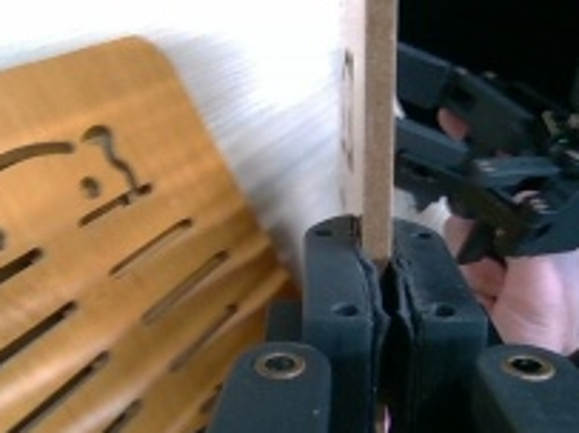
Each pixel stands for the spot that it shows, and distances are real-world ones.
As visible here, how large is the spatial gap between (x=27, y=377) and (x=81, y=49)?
9.2 cm

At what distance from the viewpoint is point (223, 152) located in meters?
0.226

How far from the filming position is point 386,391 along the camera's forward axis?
0.089 metres

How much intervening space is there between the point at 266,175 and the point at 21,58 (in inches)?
3.87

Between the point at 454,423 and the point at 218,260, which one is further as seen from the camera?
the point at 218,260

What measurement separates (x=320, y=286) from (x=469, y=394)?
0.083 ft

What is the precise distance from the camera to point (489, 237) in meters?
0.237

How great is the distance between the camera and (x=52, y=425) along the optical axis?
14.2 cm

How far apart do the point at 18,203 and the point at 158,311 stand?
47 millimetres

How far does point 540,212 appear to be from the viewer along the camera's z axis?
20.9cm

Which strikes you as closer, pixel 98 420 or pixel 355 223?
pixel 355 223

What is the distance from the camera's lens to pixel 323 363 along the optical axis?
0.245ft

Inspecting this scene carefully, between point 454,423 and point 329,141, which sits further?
point 329,141

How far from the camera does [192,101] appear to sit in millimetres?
208

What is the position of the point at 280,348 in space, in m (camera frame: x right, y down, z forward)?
(-0.001, 0.017, 0.078)

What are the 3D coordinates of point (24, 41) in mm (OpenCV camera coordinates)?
(-73, -48, 175)

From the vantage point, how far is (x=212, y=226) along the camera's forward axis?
7.85 inches

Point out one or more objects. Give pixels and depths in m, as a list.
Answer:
- board [369,69]: 0.090 m
